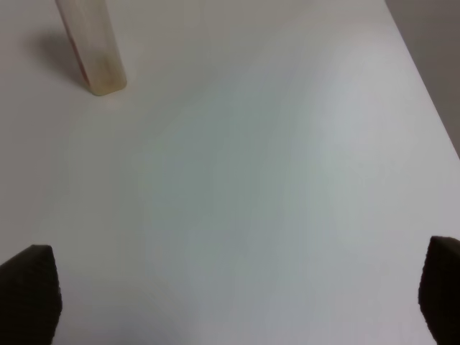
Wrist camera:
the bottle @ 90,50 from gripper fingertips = 38.8 cm
